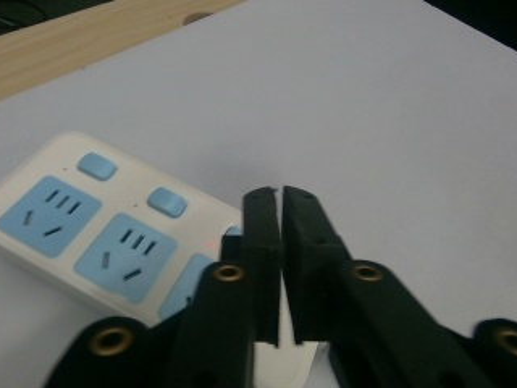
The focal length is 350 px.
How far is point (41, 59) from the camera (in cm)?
28.8
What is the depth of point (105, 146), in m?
0.19
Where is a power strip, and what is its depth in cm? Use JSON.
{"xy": [113, 230], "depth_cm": 16.3}
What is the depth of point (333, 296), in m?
0.07
